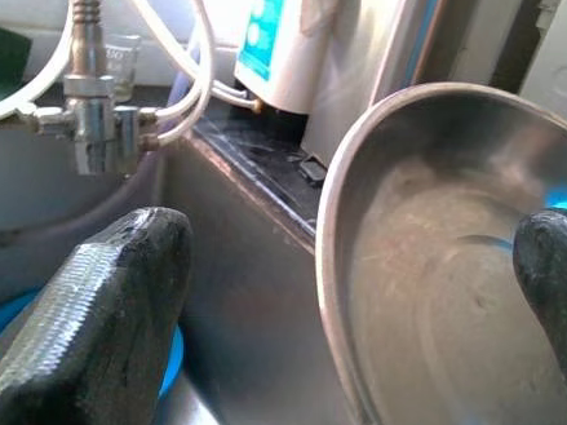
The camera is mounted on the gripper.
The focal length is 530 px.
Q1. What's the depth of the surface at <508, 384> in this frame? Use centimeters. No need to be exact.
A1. 15cm.

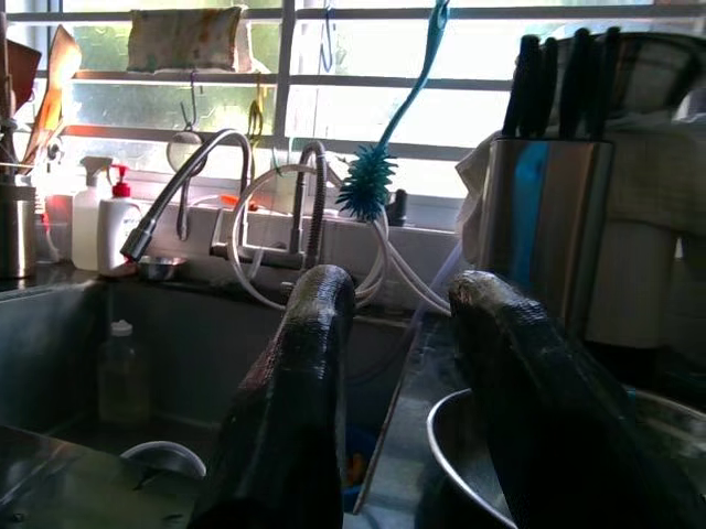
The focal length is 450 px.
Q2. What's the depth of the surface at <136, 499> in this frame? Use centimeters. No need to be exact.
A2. 22cm.

